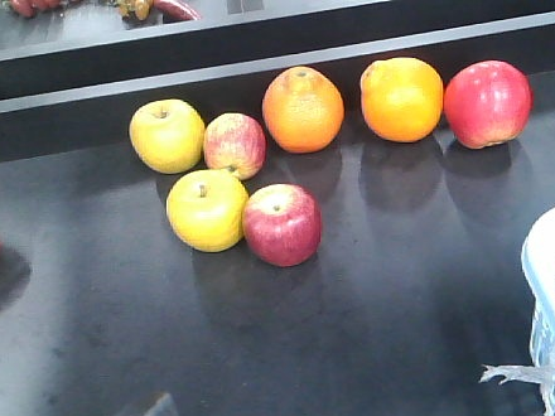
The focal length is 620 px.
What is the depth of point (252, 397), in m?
0.545
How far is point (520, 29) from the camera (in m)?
0.748
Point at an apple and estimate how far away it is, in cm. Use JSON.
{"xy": [490, 95], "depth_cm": 65.5}
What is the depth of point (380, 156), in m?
0.727
